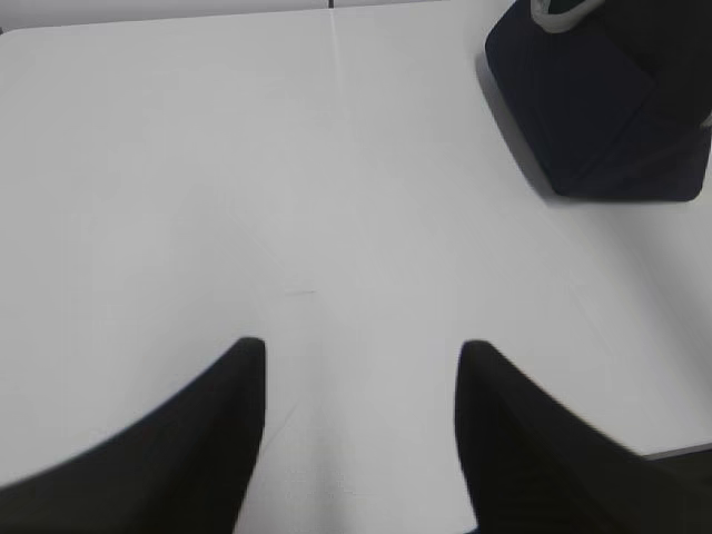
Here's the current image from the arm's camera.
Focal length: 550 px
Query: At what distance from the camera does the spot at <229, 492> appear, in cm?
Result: 9.4 cm
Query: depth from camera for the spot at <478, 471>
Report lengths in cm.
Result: 10.4 cm
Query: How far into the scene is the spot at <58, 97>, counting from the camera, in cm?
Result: 50.7 cm
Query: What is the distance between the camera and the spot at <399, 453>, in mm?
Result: 301 mm
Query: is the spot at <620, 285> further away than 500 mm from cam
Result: no
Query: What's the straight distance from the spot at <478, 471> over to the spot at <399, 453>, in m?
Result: 0.209 m
